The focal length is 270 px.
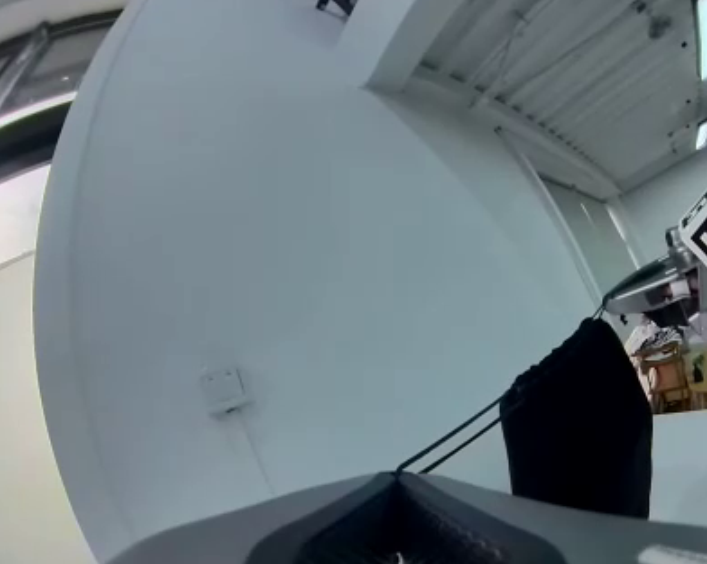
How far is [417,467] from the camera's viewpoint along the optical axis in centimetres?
53.3

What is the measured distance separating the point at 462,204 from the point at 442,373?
74.1 cm

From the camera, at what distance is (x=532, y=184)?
1613mm

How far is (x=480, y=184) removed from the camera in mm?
1245

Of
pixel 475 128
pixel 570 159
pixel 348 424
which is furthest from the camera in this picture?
pixel 570 159

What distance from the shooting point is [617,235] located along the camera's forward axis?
124.81 inches

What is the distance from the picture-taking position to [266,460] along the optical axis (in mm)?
456

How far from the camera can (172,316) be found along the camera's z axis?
0.52 metres

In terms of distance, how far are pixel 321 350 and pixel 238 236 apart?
1.121 feet

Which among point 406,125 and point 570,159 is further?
point 570,159

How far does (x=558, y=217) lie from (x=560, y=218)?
0.056 ft

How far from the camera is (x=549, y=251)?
129.7 cm

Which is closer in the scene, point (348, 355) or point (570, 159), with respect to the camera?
point (348, 355)

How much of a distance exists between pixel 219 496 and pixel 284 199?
0.72 metres

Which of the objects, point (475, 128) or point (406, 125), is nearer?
point (406, 125)

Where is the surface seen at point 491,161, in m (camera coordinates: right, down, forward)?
(0.778, -0.740, 1.451)

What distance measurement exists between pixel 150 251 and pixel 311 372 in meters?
0.46

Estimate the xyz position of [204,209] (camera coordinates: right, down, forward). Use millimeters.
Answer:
(-371, -189, 659)

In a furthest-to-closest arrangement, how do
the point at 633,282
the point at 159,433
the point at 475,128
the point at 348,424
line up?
1. the point at 475,128
2. the point at 348,424
3. the point at 159,433
4. the point at 633,282

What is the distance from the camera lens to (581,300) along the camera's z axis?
126.1 centimetres

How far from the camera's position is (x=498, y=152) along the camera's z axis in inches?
62.09

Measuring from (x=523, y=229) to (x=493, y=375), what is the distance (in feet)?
2.90

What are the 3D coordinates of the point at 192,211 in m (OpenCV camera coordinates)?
(-0.398, -0.184, 0.645)
